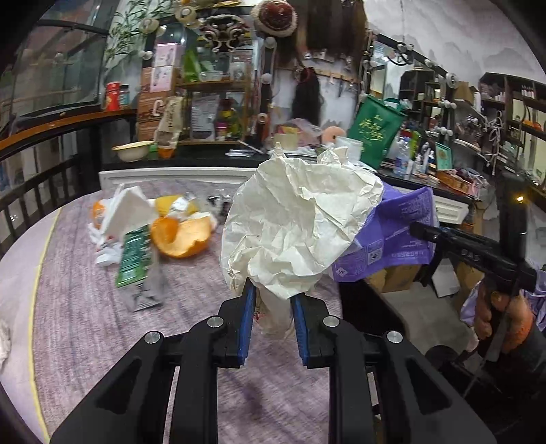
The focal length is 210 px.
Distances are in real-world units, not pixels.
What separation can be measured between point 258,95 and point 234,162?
1.451ft

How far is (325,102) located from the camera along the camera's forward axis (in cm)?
98.3

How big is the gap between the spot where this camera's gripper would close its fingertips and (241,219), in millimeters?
45

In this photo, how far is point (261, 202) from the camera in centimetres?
11.9

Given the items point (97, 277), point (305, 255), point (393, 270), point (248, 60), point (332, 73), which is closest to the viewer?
point (305, 255)

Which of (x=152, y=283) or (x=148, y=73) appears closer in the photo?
(x=152, y=283)

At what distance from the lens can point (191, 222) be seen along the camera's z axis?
0.997 feet

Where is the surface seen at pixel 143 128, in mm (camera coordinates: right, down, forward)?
(-688, -532, 854)

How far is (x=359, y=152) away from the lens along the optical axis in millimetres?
722

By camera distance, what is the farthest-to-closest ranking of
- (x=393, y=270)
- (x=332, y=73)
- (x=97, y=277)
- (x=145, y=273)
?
1. (x=393, y=270)
2. (x=332, y=73)
3. (x=97, y=277)
4. (x=145, y=273)

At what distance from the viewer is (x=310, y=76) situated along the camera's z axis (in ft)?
2.76

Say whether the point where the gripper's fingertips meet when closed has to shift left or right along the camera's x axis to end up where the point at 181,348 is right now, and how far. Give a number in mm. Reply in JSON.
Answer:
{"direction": "left", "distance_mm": 35}

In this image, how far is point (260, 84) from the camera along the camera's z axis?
0.85 m

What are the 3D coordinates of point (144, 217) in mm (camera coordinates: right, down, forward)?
(-203, -18, 283)

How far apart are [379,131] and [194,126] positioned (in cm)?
84.4

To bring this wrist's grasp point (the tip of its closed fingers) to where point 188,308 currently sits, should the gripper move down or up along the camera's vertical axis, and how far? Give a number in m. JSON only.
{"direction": "down", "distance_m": 0.057}

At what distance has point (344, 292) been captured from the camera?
585 millimetres

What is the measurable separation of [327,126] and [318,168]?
3.688 feet

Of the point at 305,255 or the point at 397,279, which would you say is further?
the point at 397,279

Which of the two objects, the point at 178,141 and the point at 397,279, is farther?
the point at 397,279

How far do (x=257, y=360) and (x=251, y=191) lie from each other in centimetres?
15.7

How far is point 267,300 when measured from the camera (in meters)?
0.10

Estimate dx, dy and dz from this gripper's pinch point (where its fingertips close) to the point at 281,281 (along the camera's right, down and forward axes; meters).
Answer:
(0.004, -0.011, -0.034)

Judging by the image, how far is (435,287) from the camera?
1.19m

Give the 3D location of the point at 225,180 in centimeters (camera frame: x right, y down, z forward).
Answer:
(-18.1, -18.4, 76.0)

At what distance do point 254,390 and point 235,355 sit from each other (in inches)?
5.04

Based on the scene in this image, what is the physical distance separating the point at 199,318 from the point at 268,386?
106mm
